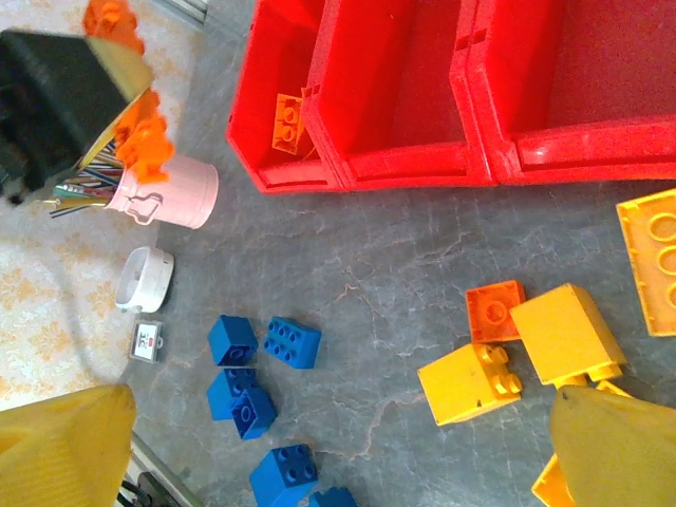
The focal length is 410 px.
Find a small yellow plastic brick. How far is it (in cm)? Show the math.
Location: (468, 382)
Edges: (427, 398), (505, 367)
Apparent size = sqrt((505 - 427)^2 + (398 - 367)^2) = 84 px
Physical size: about 4.6 cm
Depth = focal length * physical size / apparent size = 410 * 4.6 / 84 = 22.5 cm
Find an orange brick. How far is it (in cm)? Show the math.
Location: (491, 301)
Edges: (494, 284), (501, 342)
Apparent size = sqrt((501 - 494)^2 + (342 - 284)^2) = 58 px
Physical size: about 3.3 cm
Depth = focal length * physical size / apparent size = 410 * 3.3 / 58 = 23.3 cm
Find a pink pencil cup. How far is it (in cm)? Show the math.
Location: (182, 201)
Edges: (118, 186), (217, 194)
Apparent size = sqrt((217 - 118)^2 + (194 - 186)^2) = 99 px
Physical size: about 11.6 cm
Depth = focal length * physical size / apparent size = 410 * 11.6 / 99 = 48.0 cm
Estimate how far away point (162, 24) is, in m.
0.723
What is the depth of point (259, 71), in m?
0.380
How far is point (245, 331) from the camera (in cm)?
41.2
